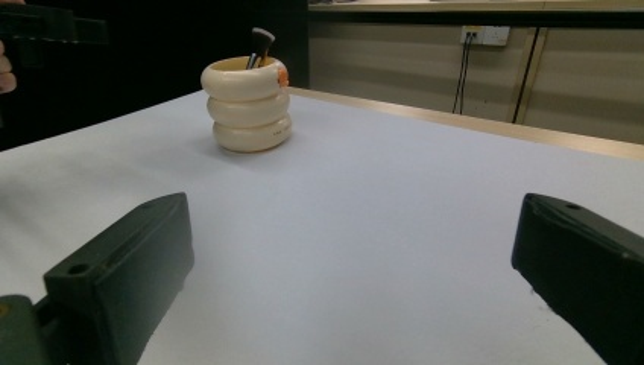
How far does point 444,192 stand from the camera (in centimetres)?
31.5

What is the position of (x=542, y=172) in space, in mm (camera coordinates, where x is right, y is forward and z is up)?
(226, 334, 10)

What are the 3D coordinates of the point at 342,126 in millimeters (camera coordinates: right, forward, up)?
(30, 463, 77)

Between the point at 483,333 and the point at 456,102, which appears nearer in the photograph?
the point at 483,333

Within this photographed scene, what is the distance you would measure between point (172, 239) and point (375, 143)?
1.167 ft

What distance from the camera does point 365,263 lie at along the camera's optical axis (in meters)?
0.24

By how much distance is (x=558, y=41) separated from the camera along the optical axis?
47.60 inches

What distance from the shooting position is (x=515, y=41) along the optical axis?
126.4cm

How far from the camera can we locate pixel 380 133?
43.9cm

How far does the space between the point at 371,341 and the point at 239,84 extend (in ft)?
0.94

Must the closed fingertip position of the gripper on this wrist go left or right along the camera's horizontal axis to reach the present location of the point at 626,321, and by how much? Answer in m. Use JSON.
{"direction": "right", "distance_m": 0.048}

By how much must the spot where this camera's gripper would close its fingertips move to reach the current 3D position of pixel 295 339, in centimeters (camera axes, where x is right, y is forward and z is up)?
(-2.4, 8.2, -8.7)

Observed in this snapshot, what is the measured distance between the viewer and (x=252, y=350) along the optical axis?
0.19 m

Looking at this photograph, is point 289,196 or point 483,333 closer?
point 483,333

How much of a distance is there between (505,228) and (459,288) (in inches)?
3.17

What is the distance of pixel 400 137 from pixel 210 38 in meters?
0.95

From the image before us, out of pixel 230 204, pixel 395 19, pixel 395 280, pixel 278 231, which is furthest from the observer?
pixel 395 19

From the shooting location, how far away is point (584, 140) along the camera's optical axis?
0.44m

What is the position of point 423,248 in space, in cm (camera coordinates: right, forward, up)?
(7.8, 25.2, -5.1)

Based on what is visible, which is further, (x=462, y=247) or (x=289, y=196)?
(x=289, y=196)

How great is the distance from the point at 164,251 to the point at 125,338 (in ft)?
0.06

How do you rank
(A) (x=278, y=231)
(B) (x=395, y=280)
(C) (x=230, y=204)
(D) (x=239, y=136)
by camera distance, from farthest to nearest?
(D) (x=239, y=136) > (C) (x=230, y=204) > (A) (x=278, y=231) > (B) (x=395, y=280)

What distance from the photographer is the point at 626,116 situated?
1.20 meters

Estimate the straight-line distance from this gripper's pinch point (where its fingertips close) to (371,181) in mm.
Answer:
229

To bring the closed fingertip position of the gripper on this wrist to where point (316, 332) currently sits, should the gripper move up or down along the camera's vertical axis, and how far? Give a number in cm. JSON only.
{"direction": "down", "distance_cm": 8.3}

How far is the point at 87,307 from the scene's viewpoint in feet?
0.18
